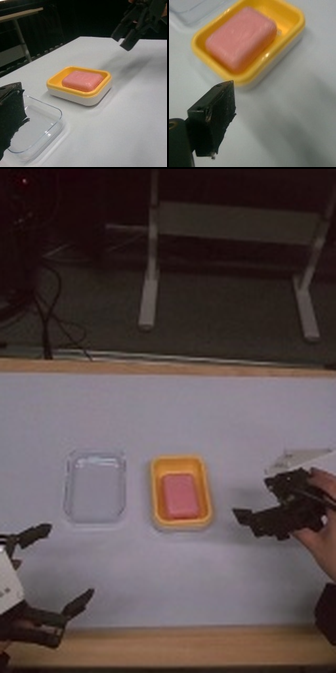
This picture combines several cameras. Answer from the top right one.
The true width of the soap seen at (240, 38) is 7.7cm.
